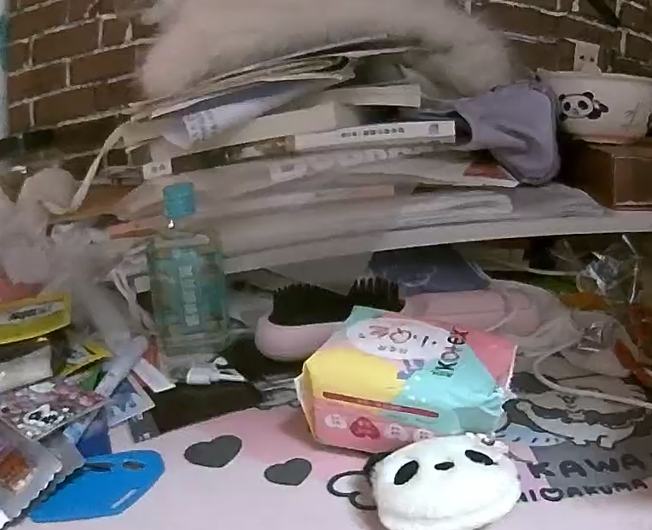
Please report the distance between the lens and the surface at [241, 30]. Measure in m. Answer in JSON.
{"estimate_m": 0.476}

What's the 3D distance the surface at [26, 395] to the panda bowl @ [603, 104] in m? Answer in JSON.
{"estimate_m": 0.472}

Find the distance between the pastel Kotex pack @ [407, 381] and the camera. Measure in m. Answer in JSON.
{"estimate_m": 0.214}

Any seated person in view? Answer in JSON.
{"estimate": false}

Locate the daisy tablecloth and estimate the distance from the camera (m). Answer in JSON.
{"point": null, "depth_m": null}

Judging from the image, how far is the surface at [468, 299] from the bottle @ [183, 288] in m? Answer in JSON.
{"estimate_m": 0.192}

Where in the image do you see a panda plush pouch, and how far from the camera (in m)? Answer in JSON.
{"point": [450, 488], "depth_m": 0.177}

